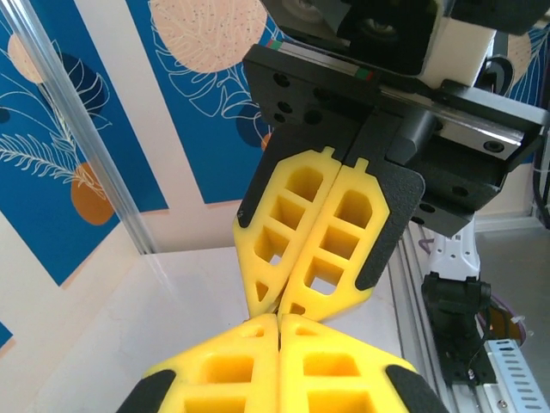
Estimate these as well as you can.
pixel (86, 58) vs pixel (361, 163) nearer camera ... Pixel (361, 163).
pixel (345, 345) vs pixel (537, 306) nearer camera ... Pixel (345, 345).
pixel (160, 350) vs pixel (265, 163) nearer camera ... Pixel (265, 163).
pixel (361, 163) to pixel (345, 345) straight line ... 54 millimeters.
